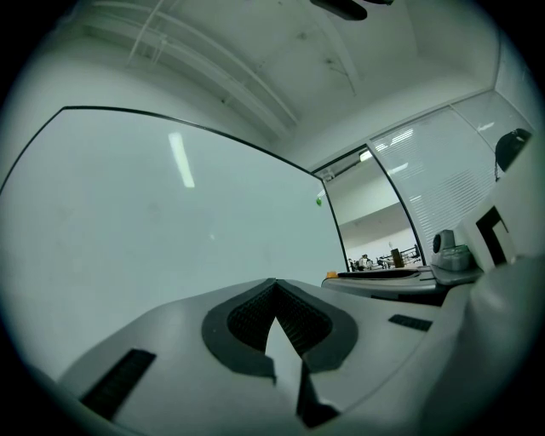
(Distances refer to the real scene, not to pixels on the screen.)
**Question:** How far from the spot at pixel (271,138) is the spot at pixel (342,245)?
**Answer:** 7.3ft

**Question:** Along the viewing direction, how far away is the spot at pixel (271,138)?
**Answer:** 6.9ft

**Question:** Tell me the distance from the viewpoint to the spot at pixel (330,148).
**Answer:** 4.5ft

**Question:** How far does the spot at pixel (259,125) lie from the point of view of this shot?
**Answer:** 6.1ft

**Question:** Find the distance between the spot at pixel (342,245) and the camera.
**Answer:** 1.6ft

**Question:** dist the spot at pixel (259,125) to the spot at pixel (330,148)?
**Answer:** 4.1ft

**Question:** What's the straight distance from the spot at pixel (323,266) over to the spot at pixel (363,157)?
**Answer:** 11.2ft

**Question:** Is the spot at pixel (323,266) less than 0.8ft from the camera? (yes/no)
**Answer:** no

